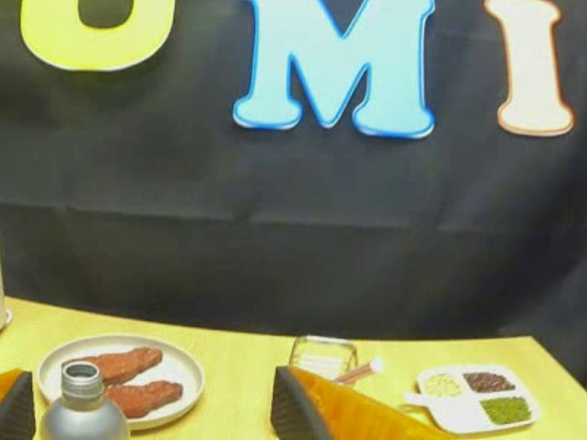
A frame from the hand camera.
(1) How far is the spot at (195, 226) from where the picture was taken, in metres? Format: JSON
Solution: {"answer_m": 0.756}
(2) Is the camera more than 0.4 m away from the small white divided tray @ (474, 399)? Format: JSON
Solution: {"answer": true}
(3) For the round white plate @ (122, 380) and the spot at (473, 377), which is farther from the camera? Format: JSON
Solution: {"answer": "spot at (473, 377)"}
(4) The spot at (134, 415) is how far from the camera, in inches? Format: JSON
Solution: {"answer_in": 16.8}
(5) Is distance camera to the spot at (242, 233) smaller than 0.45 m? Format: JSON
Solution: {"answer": false}
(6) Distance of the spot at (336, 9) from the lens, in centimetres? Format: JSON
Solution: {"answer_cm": 70.0}
